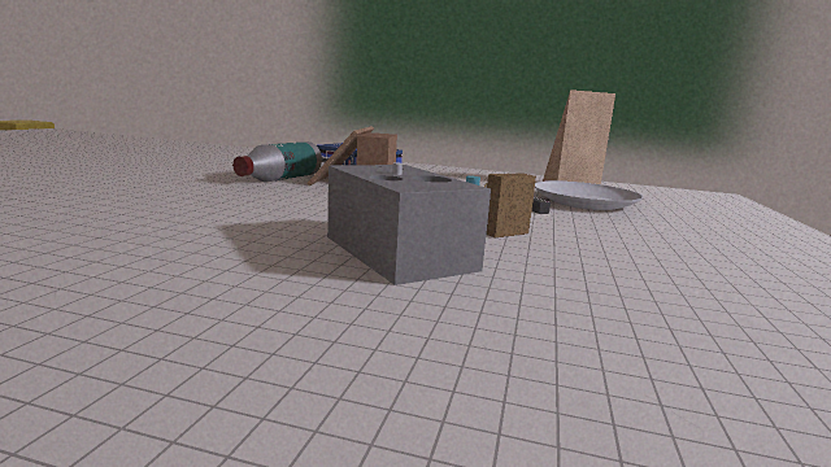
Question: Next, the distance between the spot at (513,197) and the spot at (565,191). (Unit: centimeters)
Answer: 33.3

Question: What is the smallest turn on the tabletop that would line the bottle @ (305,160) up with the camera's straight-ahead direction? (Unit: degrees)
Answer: 25

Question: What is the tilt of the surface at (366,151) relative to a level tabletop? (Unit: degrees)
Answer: 90

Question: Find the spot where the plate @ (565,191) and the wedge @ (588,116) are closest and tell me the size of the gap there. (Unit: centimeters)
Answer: 2.4

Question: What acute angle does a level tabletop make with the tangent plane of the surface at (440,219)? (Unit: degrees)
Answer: 90

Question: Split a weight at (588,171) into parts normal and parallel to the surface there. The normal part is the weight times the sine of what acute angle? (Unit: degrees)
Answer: 0

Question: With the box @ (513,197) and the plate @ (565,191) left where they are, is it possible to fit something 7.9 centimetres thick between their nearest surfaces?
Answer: yes

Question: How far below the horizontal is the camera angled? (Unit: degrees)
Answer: 15

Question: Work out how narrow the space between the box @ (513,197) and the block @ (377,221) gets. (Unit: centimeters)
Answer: 8.3

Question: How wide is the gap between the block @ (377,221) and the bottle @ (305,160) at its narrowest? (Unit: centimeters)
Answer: 28.9

